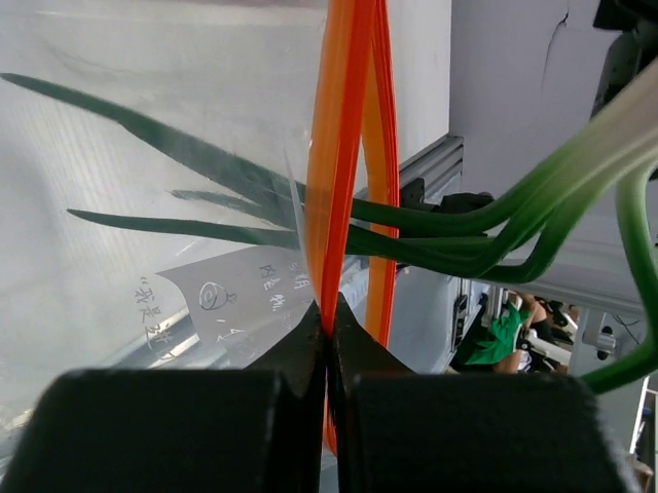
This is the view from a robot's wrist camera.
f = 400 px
how far is the surface at (36, 34) from the surface at (272, 226) in real life
In meters, please. Tell me briefly. -> I get 0.222 m.
the depth at the surface at (7, 192), in meters? Tell me briefly. -> It's roughly 0.214 m from the lens.
Between the surface at (159, 377) and the surface at (147, 104), what's closest to the camera? Tell me briefly. -> The surface at (159, 377) sits closer.
